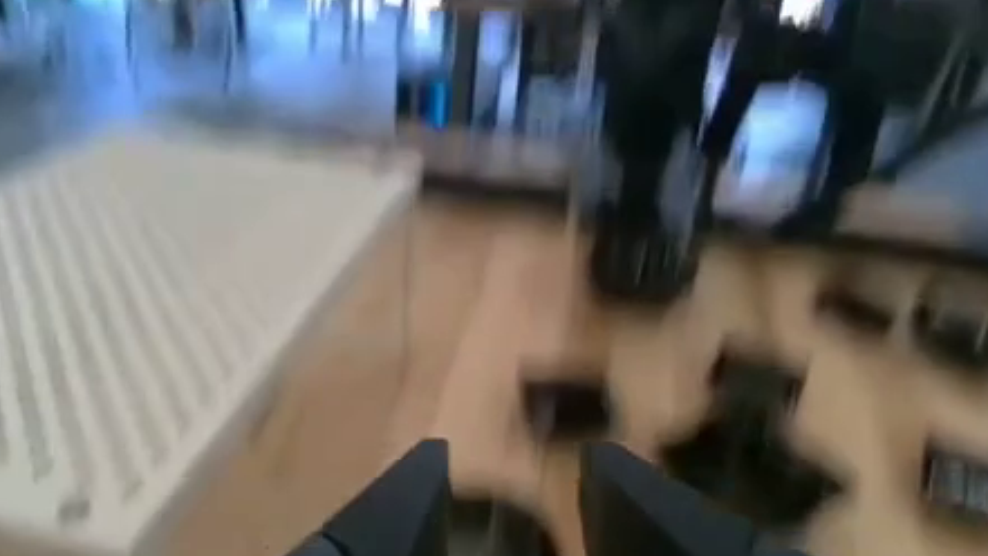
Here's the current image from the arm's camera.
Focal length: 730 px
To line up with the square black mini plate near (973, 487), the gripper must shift right.
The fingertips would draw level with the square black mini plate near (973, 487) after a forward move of 11.1 in.
